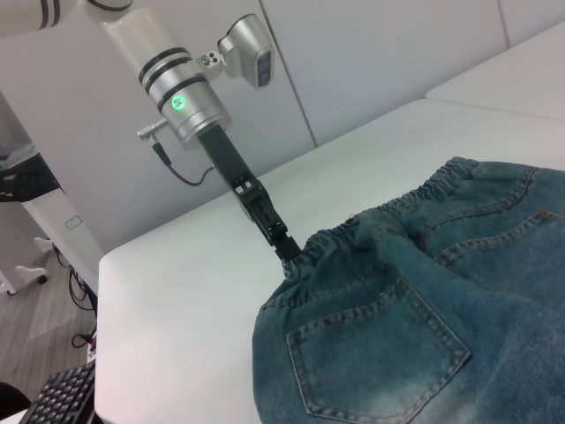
need distance the point at (6, 374) to the point at (339, 100)
A) 37.8 in
B) 73.2 in
C) 19.5 in
D) 141.7 in
B

whether the point at (18, 316) is farther from the viewer than the point at (337, 216)
A) Yes
B) No
A

The point at (191, 309) and the point at (339, 100): which is further from the camera?
A) the point at (339, 100)
B) the point at (191, 309)
A

What distance separates the point at (527, 230) from the camera?
A) 36.8 in
B) 73.6 in
C) 18.4 in
D) 9.2 in
C

What's the camera depth reading for the point at (6, 374)?
A) 82.1 in
B) 376.0 in
C) 175.7 in
D) 38.4 in
A

From where this photo was taken, how far away is the point at (455, 226)?
A) 14.2 in
B) 20.3 in
B

